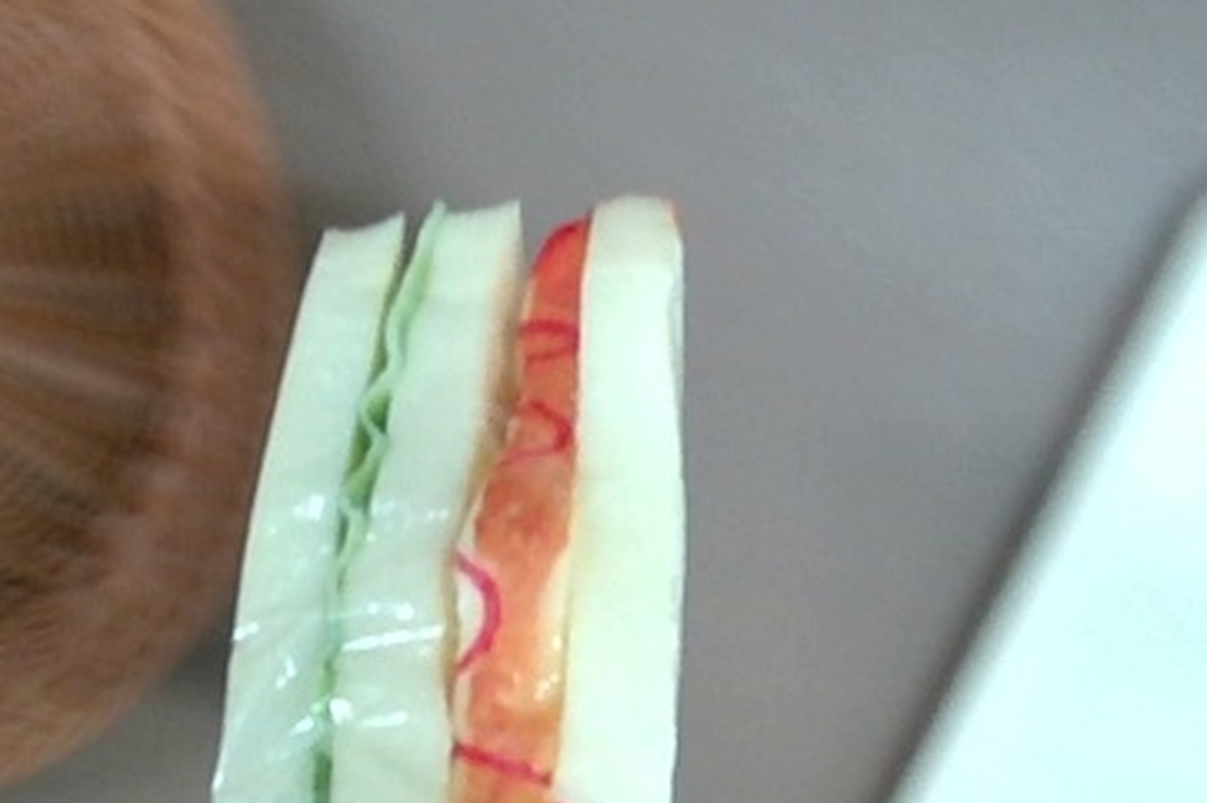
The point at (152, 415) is 1.6 cm above the tabletop.
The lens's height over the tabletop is 37.4 cm.
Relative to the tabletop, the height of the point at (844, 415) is 0.0 cm.
